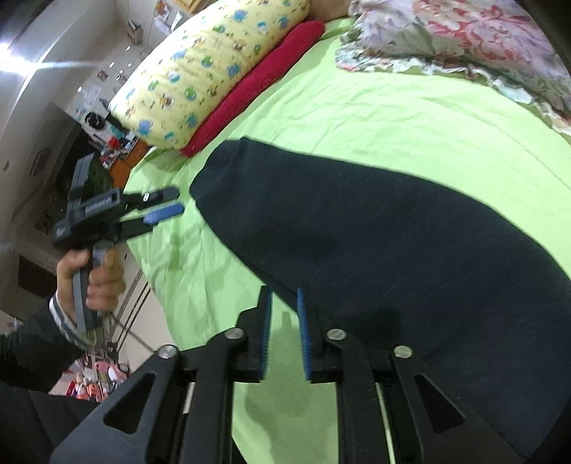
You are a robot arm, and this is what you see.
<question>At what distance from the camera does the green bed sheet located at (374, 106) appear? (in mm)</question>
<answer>It's roughly 224 millimetres from the lens.</answer>
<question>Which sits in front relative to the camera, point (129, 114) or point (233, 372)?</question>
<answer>Point (233, 372) is closest.</answer>
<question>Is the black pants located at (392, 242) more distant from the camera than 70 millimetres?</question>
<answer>yes</answer>
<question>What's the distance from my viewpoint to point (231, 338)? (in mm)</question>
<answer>About 75 millimetres.</answer>
